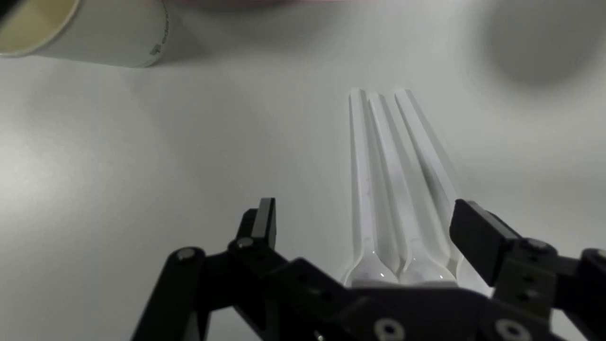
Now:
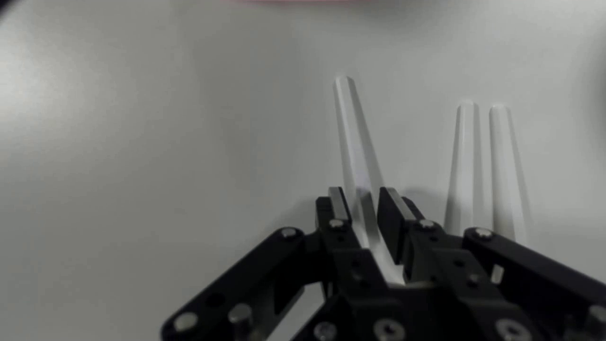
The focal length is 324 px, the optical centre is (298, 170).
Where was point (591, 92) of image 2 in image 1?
[466, 59]
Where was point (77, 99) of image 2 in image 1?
[78, 177]
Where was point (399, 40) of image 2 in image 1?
[308, 62]
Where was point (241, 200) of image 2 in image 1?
[224, 220]
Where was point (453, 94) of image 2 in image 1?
[362, 91]
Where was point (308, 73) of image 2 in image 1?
[247, 107]
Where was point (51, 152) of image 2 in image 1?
[69, 224]
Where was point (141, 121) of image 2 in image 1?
[131, 180]
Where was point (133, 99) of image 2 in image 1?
[120, 165]
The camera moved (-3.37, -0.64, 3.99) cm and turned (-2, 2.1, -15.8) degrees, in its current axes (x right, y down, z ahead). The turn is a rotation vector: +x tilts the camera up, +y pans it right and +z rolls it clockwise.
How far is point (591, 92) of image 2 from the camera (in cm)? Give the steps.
Same point in image 1: (466, 59)
Lens distortion: small
Corrected for the turn = (466, 59) rotated by (2, -2.1, 15.8) degrees = (478, 97)
Shift in x = 478 - 591 = -113 px
Pixels from centre = 478 - 298 = 180 px
Depth = (focal length × move right - pixels from centre × move ahead) / shift = (324 × (-3.37) - 180 × 3.99) / (-113) = (-1091.88 - 718.2) / (-113) = -1810.08 / (-113) = 16.0 cm
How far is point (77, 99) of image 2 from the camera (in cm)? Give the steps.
Same point in image 1: (78, 177)
Lens distortion: small
Corrected for the turn = (78, 177) rotated by (2, -2.1, 15.8) degrees = (68, 102)
Shift in x = 68 - 77 = -9 px, too small to triangulate
Estimated depth ≈ 19.0 cm
